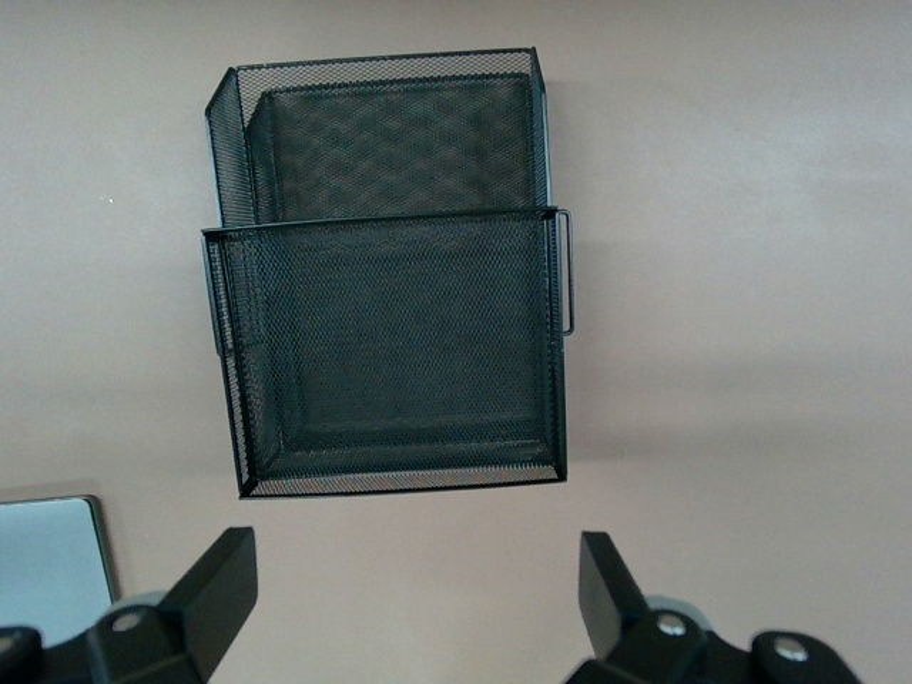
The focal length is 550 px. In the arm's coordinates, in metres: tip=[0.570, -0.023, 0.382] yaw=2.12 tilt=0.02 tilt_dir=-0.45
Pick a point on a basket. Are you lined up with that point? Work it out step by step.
Basket: at (391, 345)
Where the gripper would land: (452, 355)
Gap right in the image ≈ -0.059 m
Gap up in the image ≈ 0.010 m
Image right, in the arm's axes = (cos(yaw), sin(yaw)) = (cos(2.12), sin(2.12)) = (-0.522, 0.853)
Image up, in the arm's axes = (-sin(yaw), cos(yaw)) = (-0.853, -0.522)
Move = gap right × image right + gap up × image up = -0.059 × (-0.522, 0.853) + 0.010 × (-0.853, -0.522) = (0.022, -0.056) m
Goal = tip + move = (0.570, -0.023) + (0.022, -0.056) = (0.592, -0.079) m
Distance to move = √(0.022² + (-0.056)²) = 0.060 m
Lined up (within 0.02 m)? 0.060 ≥ 0.02, so no
